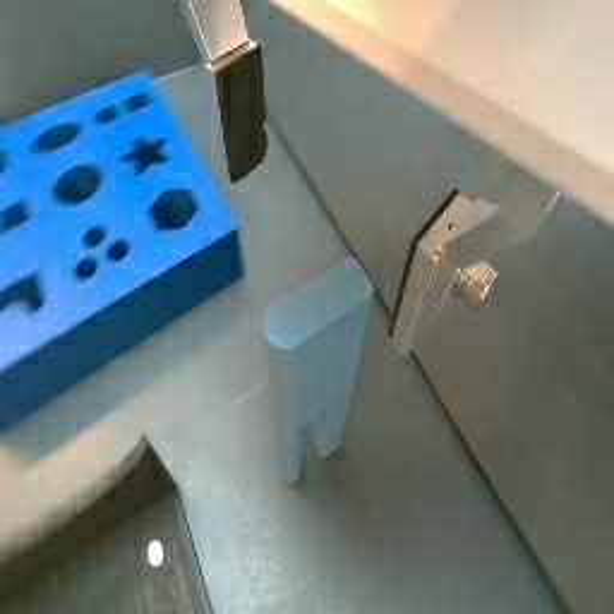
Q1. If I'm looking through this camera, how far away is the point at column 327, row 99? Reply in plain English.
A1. Close to 40.9 cm.

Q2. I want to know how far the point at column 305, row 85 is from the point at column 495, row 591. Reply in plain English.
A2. Around 40.3 cm.

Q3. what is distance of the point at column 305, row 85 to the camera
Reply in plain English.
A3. Approximately 43.1 cm.

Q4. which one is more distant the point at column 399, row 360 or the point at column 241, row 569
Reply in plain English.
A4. The point at column 399, row 360 lies farther out.

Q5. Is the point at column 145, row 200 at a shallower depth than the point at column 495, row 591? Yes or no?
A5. No.

